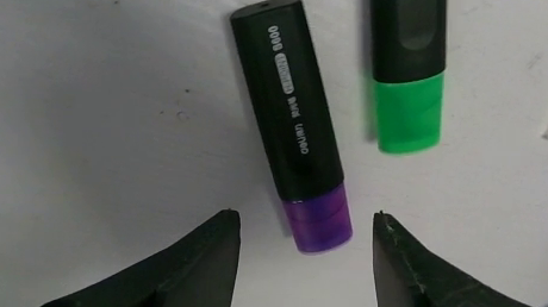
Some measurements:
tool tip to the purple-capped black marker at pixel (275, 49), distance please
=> 0.06 meters.
